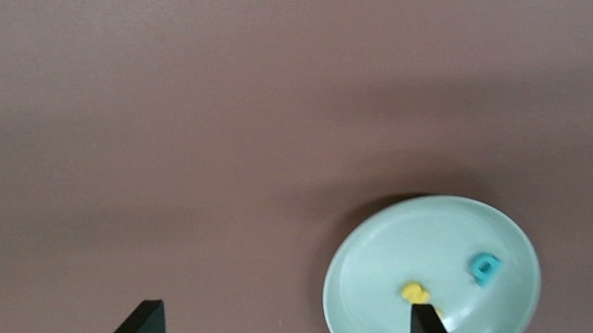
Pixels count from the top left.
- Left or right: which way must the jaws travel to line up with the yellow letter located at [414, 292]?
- right
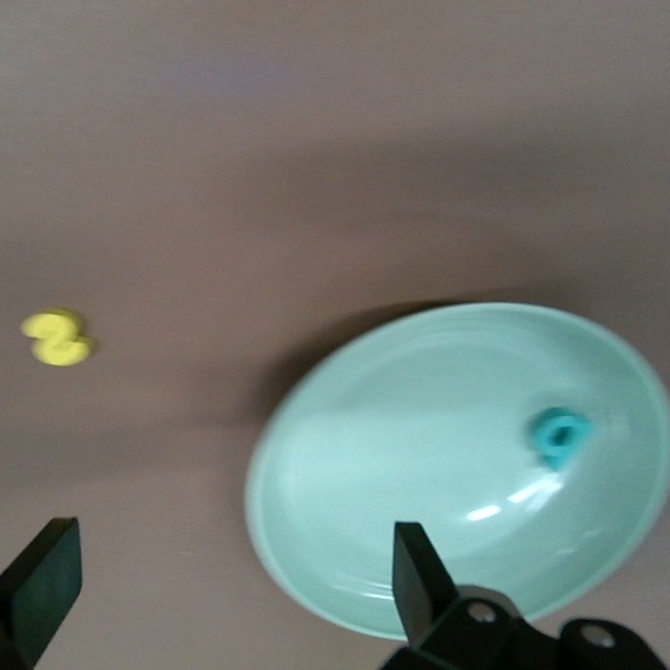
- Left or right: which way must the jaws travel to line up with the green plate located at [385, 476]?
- right
